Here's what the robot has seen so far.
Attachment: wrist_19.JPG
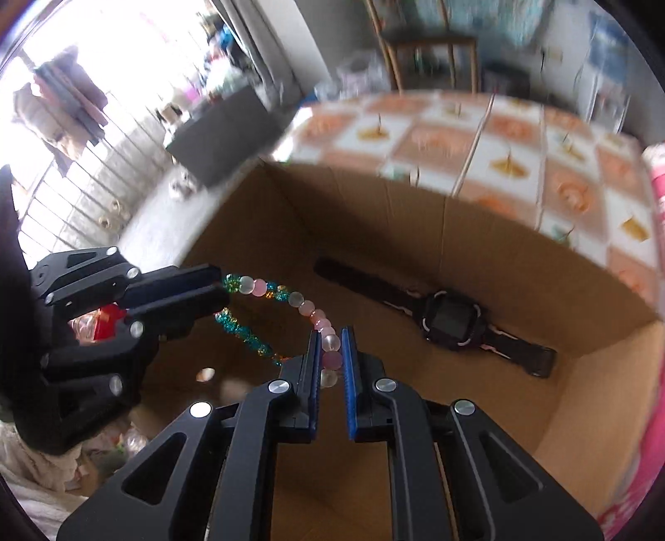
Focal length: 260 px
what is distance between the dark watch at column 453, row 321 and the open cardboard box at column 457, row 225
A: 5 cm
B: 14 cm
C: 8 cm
C
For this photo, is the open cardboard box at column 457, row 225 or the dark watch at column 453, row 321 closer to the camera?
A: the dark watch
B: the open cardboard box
B
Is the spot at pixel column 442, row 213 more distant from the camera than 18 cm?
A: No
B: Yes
A
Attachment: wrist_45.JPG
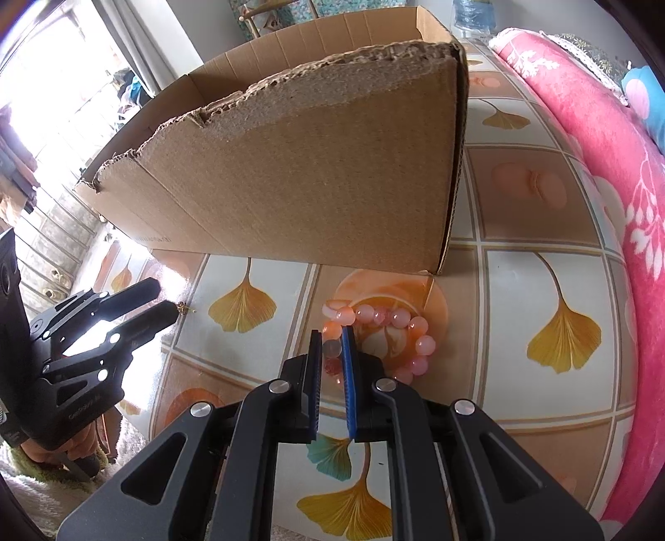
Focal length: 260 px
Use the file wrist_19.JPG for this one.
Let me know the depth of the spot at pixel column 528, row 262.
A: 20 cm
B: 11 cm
B
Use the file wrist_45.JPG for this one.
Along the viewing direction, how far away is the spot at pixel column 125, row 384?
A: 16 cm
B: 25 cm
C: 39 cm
A
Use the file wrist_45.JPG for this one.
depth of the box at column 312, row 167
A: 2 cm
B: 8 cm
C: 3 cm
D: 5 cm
B
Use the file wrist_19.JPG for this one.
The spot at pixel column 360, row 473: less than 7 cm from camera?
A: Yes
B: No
B
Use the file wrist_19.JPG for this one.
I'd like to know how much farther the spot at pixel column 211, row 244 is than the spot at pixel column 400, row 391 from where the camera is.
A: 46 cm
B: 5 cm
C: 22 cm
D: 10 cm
D
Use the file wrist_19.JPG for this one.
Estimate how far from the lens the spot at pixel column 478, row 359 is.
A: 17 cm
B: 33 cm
A
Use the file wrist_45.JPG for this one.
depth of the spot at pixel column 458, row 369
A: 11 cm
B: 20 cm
A
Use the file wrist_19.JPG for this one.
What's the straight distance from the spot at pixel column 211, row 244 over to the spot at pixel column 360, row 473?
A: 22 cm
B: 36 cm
A
